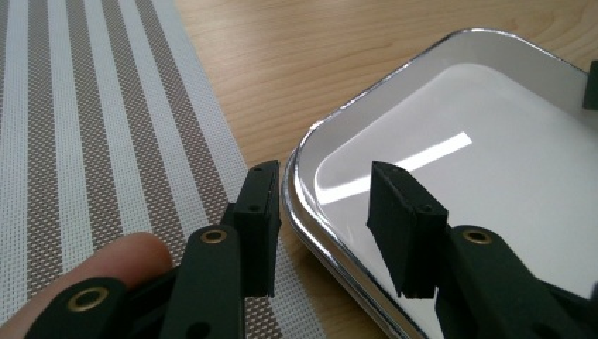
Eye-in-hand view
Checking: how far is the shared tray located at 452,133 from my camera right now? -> Roughly 17.9 cm from the viewpoint.
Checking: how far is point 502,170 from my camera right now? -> Roughly 16.8 cm from the viewpoint.
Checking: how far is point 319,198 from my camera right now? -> Roughly 14.1 cm from the viewpoint.
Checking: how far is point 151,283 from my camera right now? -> Roughly 6.6 cm from the viewpoint.
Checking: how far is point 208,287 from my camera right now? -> Roughly 5.4 cm from the viewpoint.
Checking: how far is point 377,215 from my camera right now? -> Roughly 9.5 cm from the viewpoint.
